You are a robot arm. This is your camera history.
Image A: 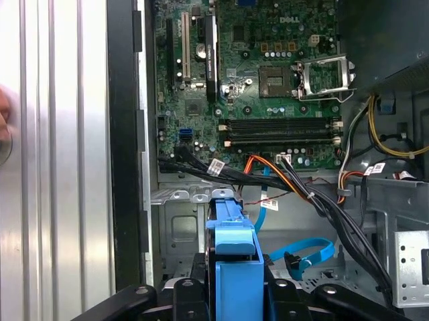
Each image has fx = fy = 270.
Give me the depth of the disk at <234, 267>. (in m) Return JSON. {"answer_m": 0.120}
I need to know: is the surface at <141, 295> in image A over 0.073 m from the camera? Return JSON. {"answer": true}
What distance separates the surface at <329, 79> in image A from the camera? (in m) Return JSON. {"answer_m": 0.353}
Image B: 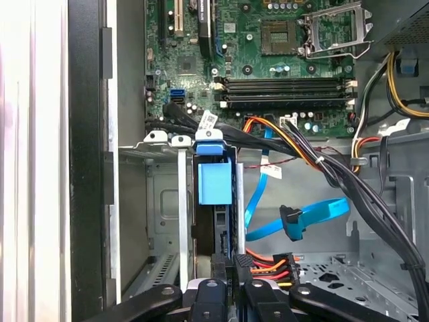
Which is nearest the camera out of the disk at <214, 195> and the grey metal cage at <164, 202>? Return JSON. {"answer": "disk"}
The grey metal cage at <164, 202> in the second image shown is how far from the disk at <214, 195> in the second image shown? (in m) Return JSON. {"answer_m": 0.169}
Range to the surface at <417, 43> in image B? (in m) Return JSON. {"answer_m": 0.280}
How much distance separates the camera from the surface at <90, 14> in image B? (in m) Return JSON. {"answer_m": 0.155}
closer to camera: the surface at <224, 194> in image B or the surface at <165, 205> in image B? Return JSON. {"answer": "surface at <224, 194> in image B"}
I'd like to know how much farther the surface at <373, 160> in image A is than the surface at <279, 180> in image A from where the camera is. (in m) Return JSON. {"answer_m": 0.056}
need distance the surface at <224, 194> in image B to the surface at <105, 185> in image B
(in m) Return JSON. {"answer_m": 0.073}
